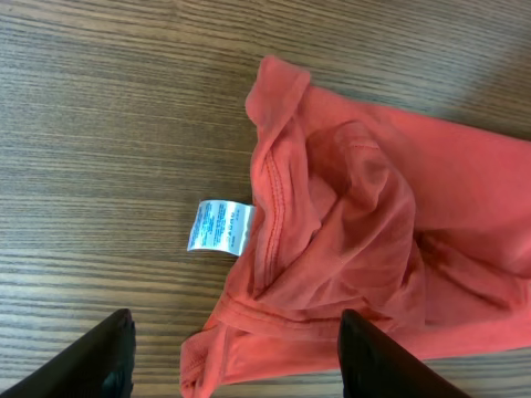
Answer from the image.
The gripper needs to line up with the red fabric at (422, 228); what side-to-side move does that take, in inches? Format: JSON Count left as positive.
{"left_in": -4.9}

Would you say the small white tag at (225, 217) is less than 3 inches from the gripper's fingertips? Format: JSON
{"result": false}

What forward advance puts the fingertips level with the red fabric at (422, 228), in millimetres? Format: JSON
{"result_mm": 139}

